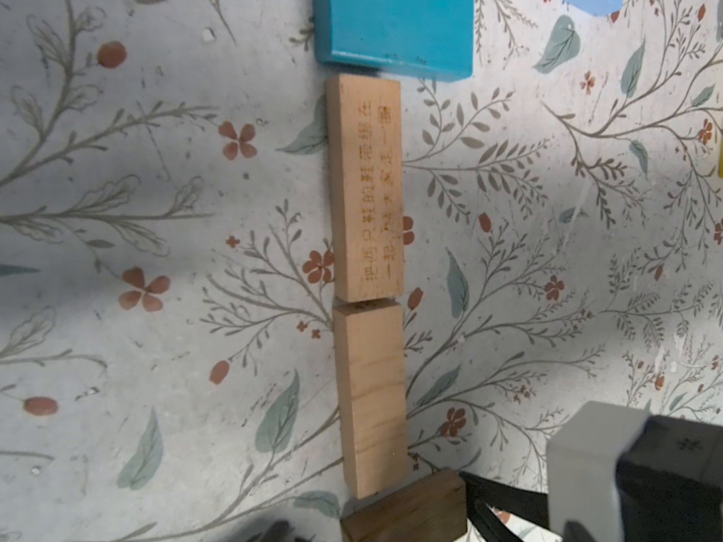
The real-world distance between the plain block at (372, 400) and the printed block at (365, 189) is approximately 7.7 centimeters.
The dark block at (402, 527) lies at roughly 19.6 centimeters from the camera.
The printed block at (365, 189) is approximately 2.7 centimeters in width.
Relative to the camera, the printed block at (365, 189) sits at a depth of 16.2 centimeters.
The depth of the plain block at (372, 400) is 18.0 centimeters.
